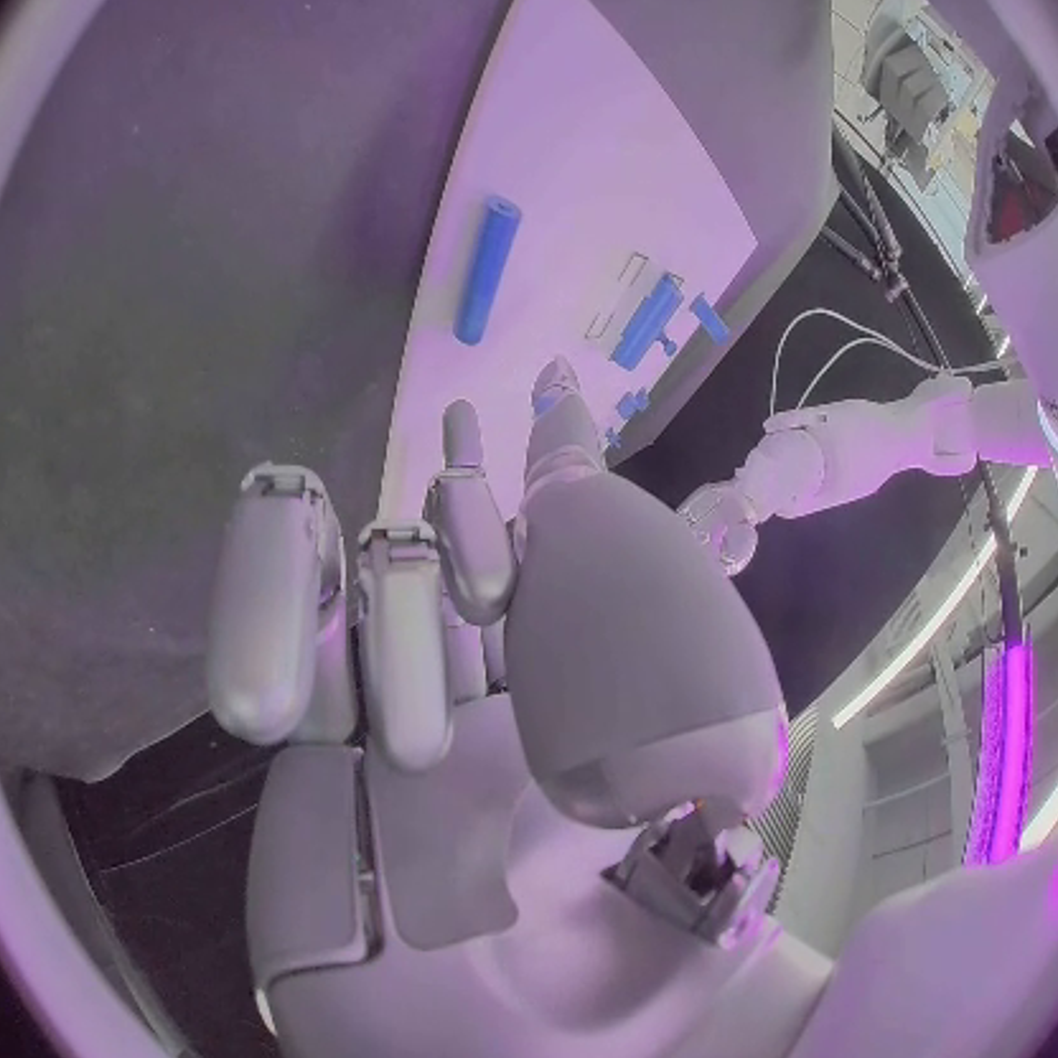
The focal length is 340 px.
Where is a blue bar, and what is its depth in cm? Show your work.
Position in the image: (502, 219)
Opposite edges: (468, 345), (505, 202)
Apparent size = √((505 − 468)² + (345 − 202)²) = 148 px
Actual size ≈ 4.9 cm
Depth = focal length × actual size / apparent size = 340 × 4.9 / 148 = 11.3 cm
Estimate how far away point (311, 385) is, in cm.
11.8
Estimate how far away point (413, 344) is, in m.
0.137
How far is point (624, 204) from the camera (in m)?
0.150
